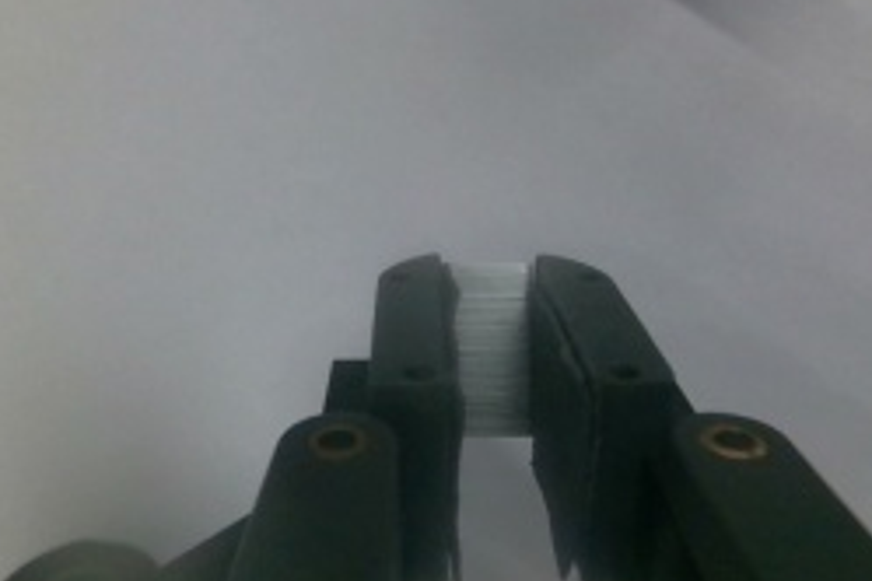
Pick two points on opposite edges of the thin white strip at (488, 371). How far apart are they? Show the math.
True size ≈ 2.2 cm
Edge pixels: (488, 264), (488, 435)
Apparent size = 435 - 264 = 171 px
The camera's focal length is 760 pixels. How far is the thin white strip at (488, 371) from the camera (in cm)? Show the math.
Depth = focal length × true size / apparent size = 760 × 2.2 / 171 = 9.8 cm
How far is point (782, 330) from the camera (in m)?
0.140
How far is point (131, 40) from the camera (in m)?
0.174
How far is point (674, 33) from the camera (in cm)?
16.7
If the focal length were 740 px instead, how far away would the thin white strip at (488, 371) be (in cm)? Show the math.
Depth = focal length × true size / apparent size = 740 × 2.2 / 171 = 9.5 cm
